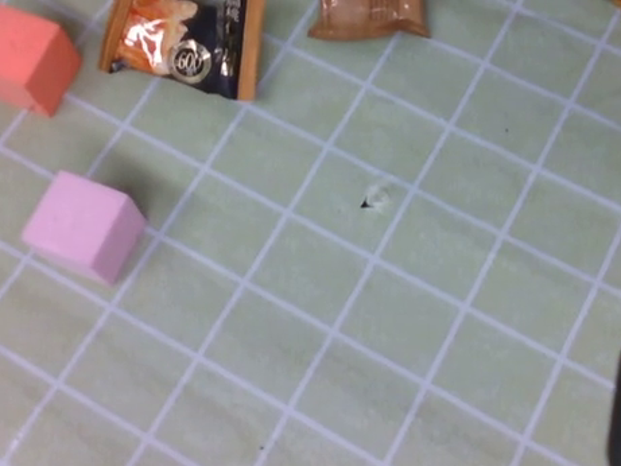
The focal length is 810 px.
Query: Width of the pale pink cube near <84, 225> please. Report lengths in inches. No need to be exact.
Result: ~2 inches
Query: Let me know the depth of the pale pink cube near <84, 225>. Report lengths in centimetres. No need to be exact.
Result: ~36 centimetres
